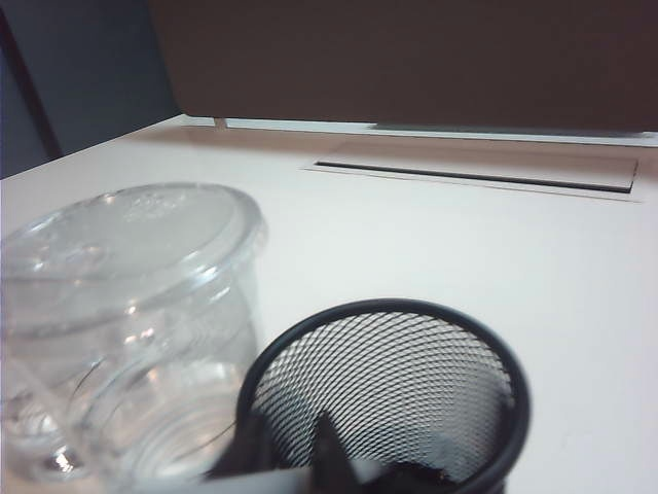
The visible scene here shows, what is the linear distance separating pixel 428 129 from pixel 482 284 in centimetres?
41.0

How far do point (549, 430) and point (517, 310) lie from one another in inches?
3.90

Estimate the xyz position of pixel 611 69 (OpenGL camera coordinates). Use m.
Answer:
(0.308, 0.196, -0.524)

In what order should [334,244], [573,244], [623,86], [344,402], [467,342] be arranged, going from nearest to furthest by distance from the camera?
[467,342], [344,402], [573,244], [334,244], [623,86]

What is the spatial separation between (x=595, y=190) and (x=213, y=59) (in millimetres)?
645

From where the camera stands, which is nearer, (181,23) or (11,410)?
(11,410)

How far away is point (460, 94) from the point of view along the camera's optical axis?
62.8cm

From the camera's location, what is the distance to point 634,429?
231mm

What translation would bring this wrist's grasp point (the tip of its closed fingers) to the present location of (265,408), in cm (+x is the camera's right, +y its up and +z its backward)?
(-1.5, -1.8, -6.3)

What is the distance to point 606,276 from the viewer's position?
1.123 feet

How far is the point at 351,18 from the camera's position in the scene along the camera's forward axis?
648 mm

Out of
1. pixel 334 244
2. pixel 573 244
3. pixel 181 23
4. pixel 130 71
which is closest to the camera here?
pixel 573 244

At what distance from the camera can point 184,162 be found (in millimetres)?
731

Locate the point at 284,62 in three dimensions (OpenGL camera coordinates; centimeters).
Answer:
(-8.0, 29.0, -74.3)

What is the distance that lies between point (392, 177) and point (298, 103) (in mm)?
286

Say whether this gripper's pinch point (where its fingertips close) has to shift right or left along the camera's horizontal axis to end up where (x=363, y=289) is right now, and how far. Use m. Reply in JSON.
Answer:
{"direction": "right", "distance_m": 0.031}

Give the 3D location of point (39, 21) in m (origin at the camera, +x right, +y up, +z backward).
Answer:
(-1.579, 1.199, -2.495)

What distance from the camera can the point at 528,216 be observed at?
0.437 m

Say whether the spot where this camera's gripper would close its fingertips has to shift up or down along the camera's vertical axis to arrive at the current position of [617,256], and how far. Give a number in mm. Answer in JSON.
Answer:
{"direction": "up", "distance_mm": 29}

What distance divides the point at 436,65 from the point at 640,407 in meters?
0.500

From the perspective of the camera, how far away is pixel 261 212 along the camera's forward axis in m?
0.525

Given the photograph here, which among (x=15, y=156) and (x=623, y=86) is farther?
(x=15, y=156)

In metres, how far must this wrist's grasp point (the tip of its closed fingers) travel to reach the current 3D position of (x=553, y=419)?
0.197

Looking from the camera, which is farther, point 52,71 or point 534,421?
point 52,71

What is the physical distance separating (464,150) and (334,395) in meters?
0.496

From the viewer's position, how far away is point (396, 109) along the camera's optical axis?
0.689 m

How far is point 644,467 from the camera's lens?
0.213m
